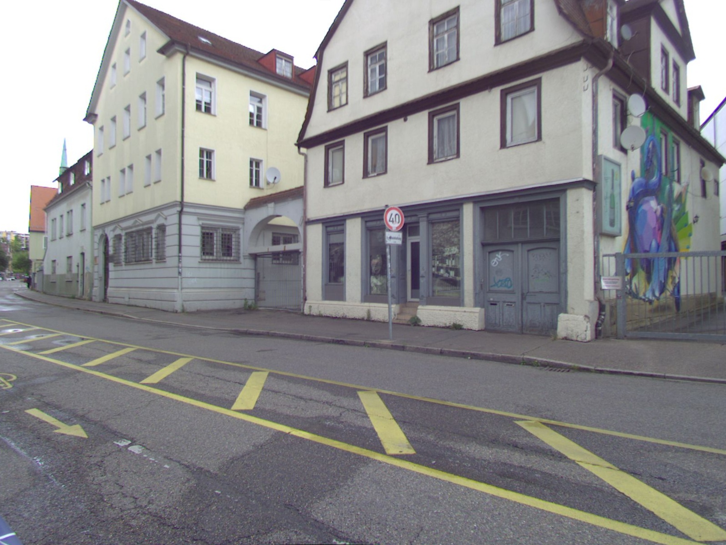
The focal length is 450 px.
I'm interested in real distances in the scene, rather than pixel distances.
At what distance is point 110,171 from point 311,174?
9.24 m

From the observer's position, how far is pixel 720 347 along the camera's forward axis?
366 inches

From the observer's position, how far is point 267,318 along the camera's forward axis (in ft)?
45.3

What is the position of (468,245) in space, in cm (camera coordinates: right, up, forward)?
(276, 69, 1224)

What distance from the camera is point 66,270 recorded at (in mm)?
21112

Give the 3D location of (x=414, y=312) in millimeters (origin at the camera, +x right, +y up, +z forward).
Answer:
(1411, -1096, 12831)

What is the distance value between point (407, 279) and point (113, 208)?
42.4ft

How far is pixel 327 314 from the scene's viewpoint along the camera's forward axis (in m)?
14.7

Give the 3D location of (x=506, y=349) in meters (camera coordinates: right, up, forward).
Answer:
(2.80, -1.48, 9.14)

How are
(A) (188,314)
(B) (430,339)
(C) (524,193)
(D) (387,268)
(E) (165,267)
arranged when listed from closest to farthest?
(B) (430,339) < (C) (524,193) < (D) (387,268) < (A) (188,314) < (E) (165,267)

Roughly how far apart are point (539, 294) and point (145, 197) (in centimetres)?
1556

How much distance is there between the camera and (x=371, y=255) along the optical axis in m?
13.9

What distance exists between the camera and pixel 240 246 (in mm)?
18936

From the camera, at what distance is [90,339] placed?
30.3 feet

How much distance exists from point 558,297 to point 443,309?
2871mm

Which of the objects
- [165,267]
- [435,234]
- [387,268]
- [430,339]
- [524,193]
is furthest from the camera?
[165,267]

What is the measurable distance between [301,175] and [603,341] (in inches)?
409

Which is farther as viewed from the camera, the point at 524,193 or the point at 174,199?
the point at 174,199

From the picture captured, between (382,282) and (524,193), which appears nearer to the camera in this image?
(524,193)

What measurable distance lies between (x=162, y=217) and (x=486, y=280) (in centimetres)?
1411

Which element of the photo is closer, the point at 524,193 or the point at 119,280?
the point at 524,193

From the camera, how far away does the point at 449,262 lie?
41.5 ft

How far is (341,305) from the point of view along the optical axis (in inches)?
569
